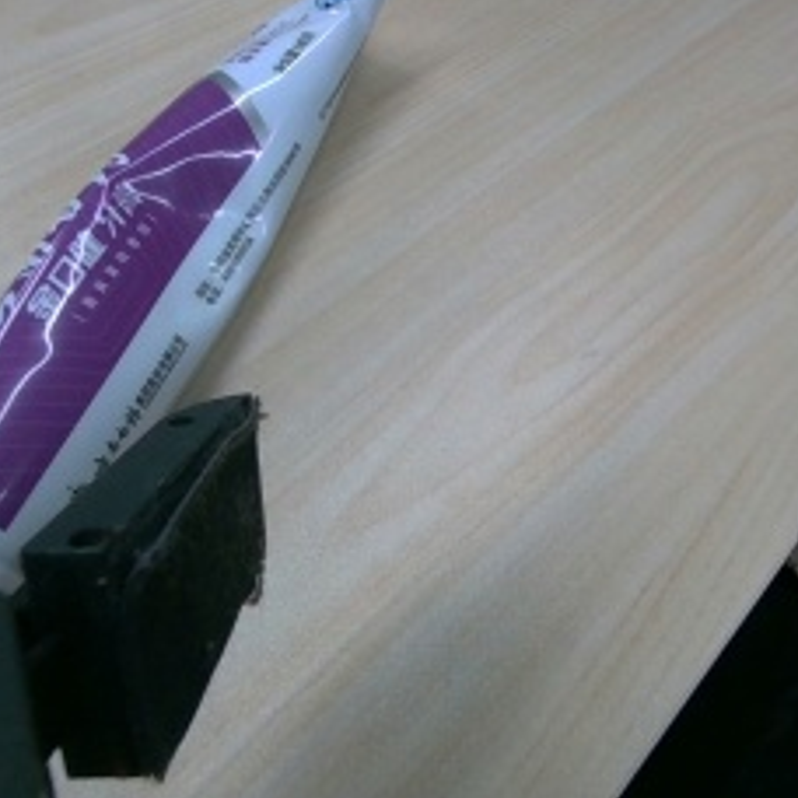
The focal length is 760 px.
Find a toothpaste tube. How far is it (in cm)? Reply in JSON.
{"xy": [113, 313], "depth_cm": 14.1}
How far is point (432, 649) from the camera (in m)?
0.135
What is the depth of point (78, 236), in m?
0.145
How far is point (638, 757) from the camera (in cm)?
12.8
